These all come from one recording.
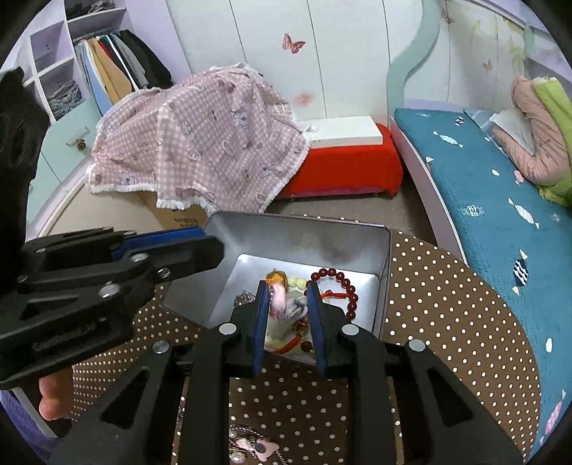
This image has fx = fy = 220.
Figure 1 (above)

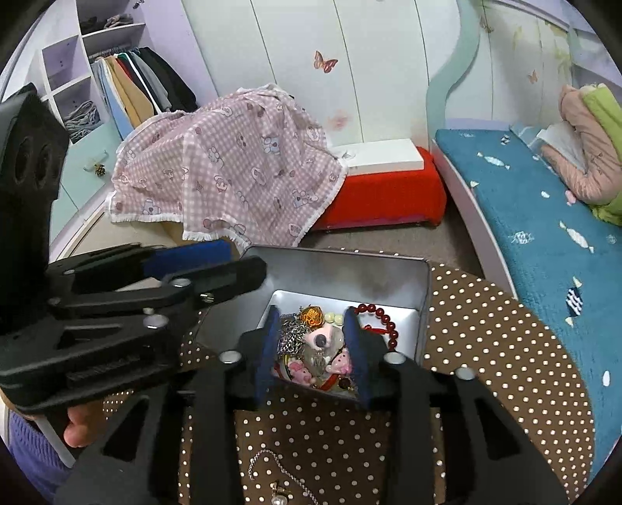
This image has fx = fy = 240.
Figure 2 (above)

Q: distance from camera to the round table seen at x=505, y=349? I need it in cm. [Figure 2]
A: 13.6 centimetres
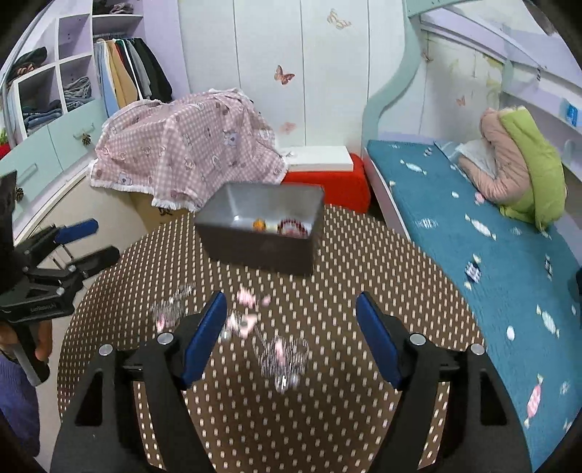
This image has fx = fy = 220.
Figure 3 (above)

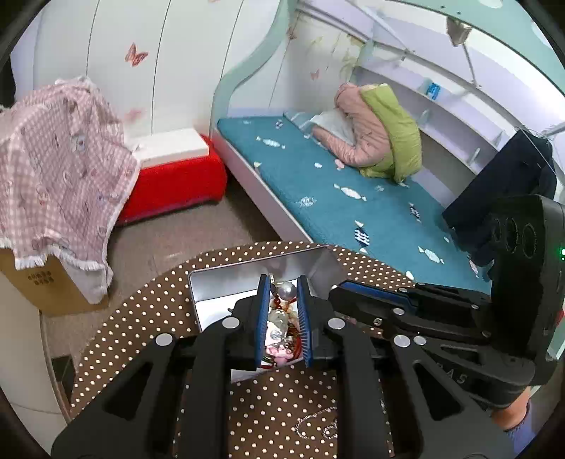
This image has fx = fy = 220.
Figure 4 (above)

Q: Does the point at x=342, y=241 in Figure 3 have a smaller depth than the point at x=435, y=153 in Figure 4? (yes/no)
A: Yes
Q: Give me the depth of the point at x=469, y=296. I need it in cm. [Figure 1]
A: 14.4 centimetres
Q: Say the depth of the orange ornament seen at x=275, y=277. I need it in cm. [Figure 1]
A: 18.6 centimetres
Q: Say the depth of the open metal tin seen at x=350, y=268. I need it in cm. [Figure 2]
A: 17.4 centimetres
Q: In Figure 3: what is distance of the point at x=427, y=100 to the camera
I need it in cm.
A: 107.5 centimetres
